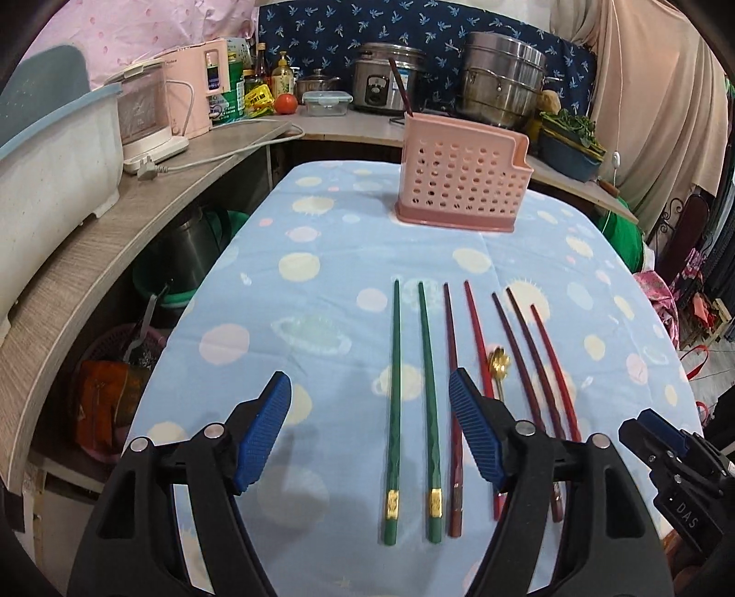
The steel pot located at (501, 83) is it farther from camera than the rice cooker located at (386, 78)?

No

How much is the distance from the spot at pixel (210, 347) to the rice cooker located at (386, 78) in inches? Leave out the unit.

34.3

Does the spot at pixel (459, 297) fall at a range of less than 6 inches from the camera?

No

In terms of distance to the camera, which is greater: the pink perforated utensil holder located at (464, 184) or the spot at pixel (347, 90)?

spot at pixel (347, 90)

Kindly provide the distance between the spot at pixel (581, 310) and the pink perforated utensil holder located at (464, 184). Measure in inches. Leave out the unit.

8.8

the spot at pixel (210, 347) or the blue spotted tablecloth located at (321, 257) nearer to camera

spot at pixel (210, 347)

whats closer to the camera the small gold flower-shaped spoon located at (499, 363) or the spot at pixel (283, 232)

small gold flower-shaped spoon located at (499, 363)

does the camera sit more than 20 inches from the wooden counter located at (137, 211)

No

